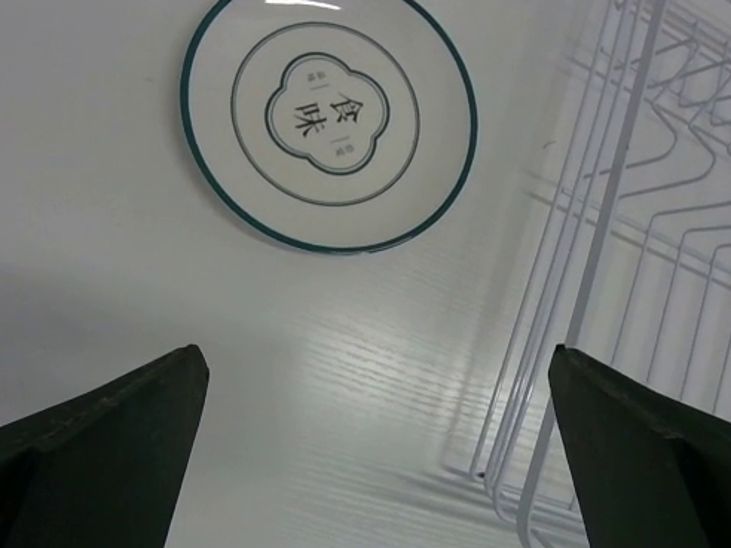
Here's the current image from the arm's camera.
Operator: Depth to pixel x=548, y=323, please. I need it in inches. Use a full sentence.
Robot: The camera depth at pixel x=548, y=323 is 15.3 in.
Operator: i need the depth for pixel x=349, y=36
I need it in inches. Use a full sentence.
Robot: Pixel x=349, y=36 has a depth from the camera of 14.7 in.
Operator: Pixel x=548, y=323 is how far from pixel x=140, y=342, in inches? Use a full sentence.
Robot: As the crow flies, pixel x=140, y=342 to pixel x=548, y=323 is 10.1 in.
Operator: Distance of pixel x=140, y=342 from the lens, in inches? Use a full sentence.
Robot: Seen from the camera, pixel x=140, y=342 lies at a depth of 12.9 in.
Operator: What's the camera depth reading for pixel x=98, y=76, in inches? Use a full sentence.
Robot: The distance between the camera and pixel x=98, y=76 comes out to 13.3 in.
